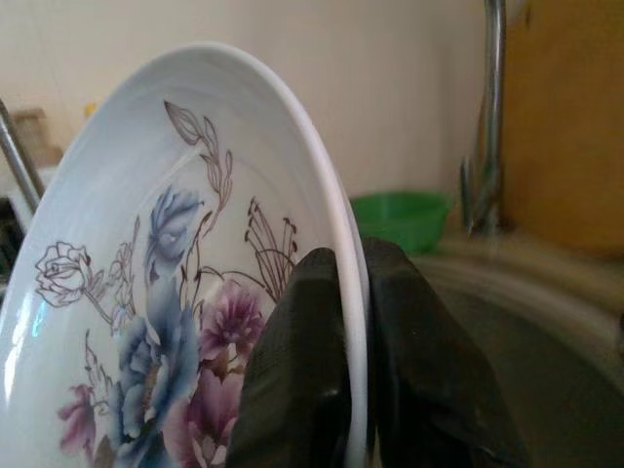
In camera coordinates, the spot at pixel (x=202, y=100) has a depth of 14 centimetres.
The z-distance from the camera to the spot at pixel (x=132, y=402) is 15 centimetres.
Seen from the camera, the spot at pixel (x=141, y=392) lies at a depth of 14 centimetres.
